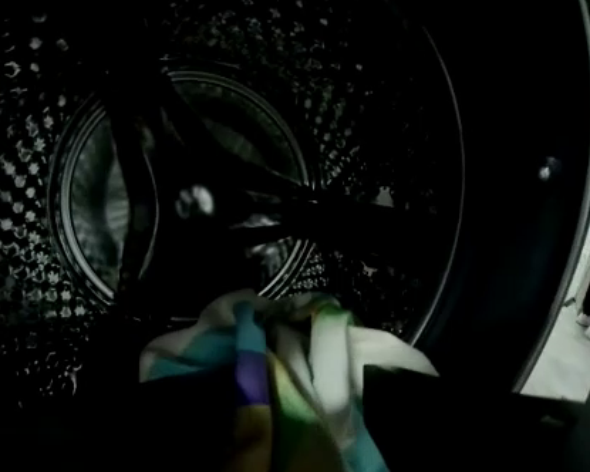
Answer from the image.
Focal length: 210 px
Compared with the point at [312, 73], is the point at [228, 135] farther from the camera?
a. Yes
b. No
a.
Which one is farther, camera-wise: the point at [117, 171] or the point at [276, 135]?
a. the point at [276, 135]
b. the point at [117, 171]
a.
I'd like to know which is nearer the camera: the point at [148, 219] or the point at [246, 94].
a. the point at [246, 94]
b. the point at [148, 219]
b.
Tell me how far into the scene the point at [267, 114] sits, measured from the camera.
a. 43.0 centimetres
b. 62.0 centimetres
a.
